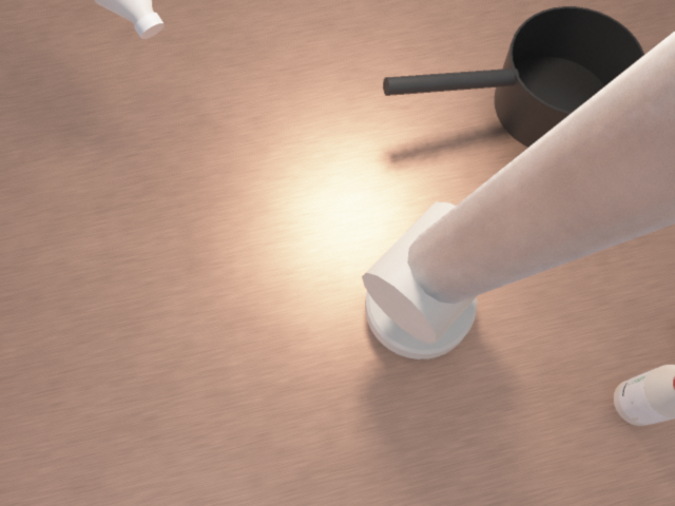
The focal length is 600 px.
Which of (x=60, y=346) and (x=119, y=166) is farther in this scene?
(x=119, y=166)

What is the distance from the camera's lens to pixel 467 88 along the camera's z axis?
2.421 ft

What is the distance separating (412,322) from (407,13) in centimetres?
52.8

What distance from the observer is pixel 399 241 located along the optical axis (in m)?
0.604

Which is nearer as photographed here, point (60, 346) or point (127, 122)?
point (60, 346)

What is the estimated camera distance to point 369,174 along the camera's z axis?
802mm

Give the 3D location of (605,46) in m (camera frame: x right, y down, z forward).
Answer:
(0.362, -0.278, 0.812)

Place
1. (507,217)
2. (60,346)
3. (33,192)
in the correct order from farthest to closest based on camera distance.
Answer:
(33,192) > (60,346) > (507,217)

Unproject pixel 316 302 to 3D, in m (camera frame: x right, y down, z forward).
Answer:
(-0.025, 0.060, 0.736)

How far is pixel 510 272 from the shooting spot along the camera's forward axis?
0.420 m

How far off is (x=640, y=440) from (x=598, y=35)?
0.519m

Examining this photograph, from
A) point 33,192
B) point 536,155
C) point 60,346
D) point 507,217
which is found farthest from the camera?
point 33,192

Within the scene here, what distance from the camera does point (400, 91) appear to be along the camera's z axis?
0.713 meters

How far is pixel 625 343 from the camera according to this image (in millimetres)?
714

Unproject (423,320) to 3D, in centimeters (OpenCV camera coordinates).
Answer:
(8.2, 6.5, 57.3)

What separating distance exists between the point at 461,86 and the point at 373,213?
0.189 metres

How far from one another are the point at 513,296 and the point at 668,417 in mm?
208

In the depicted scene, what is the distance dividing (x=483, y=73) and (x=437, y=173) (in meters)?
0.139

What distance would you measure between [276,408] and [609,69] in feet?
2.076

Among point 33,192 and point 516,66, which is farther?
point 516,66

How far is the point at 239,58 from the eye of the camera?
0.875 meters

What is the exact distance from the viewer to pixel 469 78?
2.400 feet

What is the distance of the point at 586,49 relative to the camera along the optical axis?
0.835m
